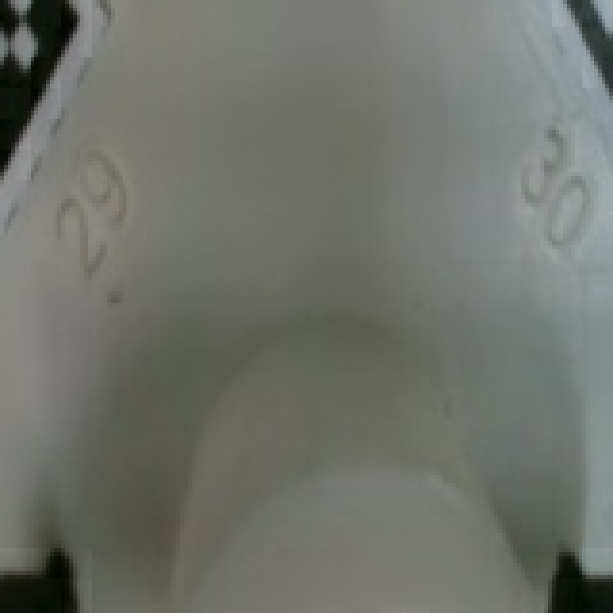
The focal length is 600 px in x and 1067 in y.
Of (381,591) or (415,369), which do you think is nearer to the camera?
(381,591)

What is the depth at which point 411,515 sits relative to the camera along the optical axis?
0.207 ft

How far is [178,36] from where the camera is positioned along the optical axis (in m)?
0.08

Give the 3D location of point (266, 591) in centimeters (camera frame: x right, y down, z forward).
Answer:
(-0.4, 1.7, 6.2)

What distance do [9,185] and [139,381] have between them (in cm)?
2.3

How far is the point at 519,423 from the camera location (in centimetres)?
9.0

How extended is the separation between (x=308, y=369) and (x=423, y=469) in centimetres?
1.9

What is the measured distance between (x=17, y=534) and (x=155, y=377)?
0.03 meters

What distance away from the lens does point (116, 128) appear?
8.0 cm

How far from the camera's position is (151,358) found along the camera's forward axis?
85 mm

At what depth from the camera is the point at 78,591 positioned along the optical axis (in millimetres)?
89

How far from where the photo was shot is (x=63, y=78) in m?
0.08

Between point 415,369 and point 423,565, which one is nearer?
point 423,565

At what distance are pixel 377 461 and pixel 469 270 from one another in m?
0.03

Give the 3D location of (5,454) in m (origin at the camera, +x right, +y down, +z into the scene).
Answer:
(-0.043, 0.012, 0.085)

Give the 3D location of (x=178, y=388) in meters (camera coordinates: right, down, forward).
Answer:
(-0.018, 0.007, 0.086)

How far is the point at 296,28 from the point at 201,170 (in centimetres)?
1.7

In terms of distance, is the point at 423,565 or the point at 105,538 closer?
the point at 423,565

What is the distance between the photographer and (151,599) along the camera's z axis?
90mm

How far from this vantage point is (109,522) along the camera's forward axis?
0.09 m
